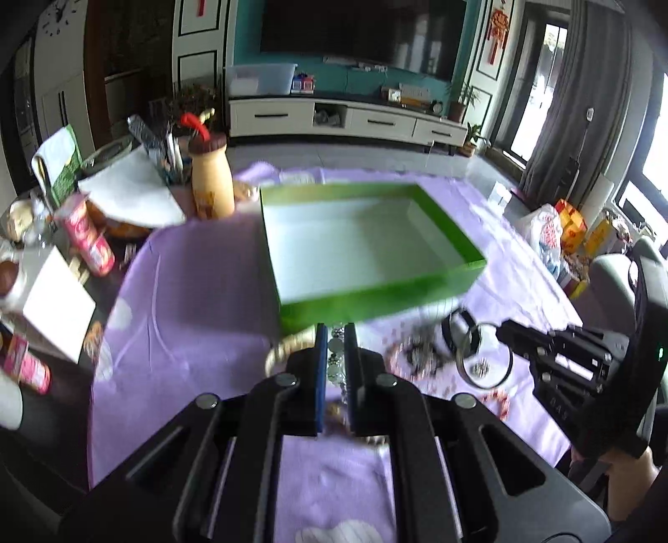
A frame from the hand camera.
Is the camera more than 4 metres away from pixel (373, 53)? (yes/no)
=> No.
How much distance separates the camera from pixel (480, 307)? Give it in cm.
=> 34.1 centimetres.
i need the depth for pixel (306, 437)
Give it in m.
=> 0.202 metres.
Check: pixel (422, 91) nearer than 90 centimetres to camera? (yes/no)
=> No.
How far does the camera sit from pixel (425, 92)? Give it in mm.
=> 1832 millimetres.
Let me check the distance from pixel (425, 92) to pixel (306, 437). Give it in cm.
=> 252.0 centimetres.
